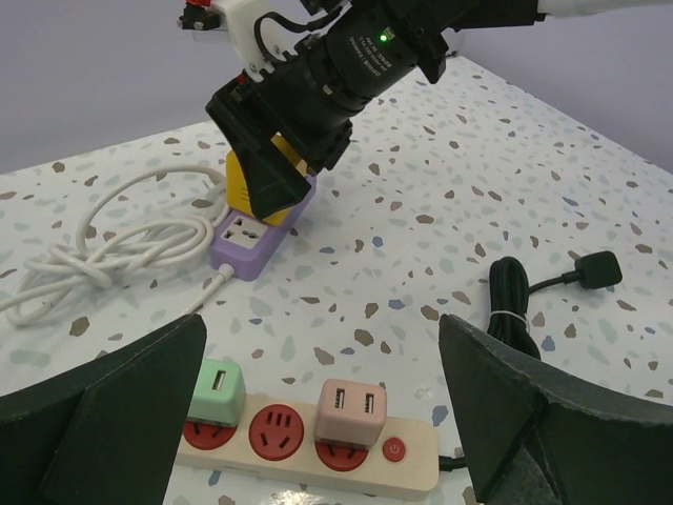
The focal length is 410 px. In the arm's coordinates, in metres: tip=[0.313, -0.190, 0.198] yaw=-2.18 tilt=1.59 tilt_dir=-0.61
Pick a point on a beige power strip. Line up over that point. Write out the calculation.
Beige power strip: at (410, 479)
Going straight down, the gripper lands at: (307, 459)
Gap right in the image ≈ 0.067 m
Gap up in the image ≈ -0.010 m
Image right, in the arm's axes = (cos(yaw), sin(yaw)) = (cos(-2.18), sin(-2.18)) = (-0.572, -0.820)
Image up, in the arm's axes = (-sin(yaw), cos(yaw)) = (0.820, -0.572)
Move = gap right × image right + gap up × image up = 0.067 × (-0.572, -0.820) + (-0.010) × (0.820, -0.572) = (-0.047, -0.049) m
Target = tip + move = (0.313, -0.190) + (-0.047, -0.049) = (0.266, -0.239) m
Length of the move = √((-0.047)² + (-0.049)²) = 0.068 m
Lined up before the move (within 0.02 m)? 0.068 ≥ 0.02, so no
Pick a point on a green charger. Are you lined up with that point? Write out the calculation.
Green charger: at (218, 400)
Going straight down, the gripper lands at: (307, 459)
Gap right in the image ≈ -0.054 m
Gap up in the image ≈ 0.017 m
Image right, in the arm's axes = (cos(yaw), sin(yaw)) = (cos(-2.18), sin(-2.18)) = (-0.572, -0.820)
Image up, in the arm's axes = (-sin(yaw), cos(yaw)) = (0.820, -0.572)
Move = gap right × image right + gap up × image up = -0.054 × (-0.572, -0.820) + 0.017 × (0.820, -0.572) = (0.045, 0.035) m
Target = tip + move = (0.313, -0.190) + (0.045, 0.035) = (0.358, -0.155) m
Length of the move = √(0.045² + 0.035²) = 0.057 m
Lined up (within 0.02 m)? 0.057 ≥ 0.02, so no
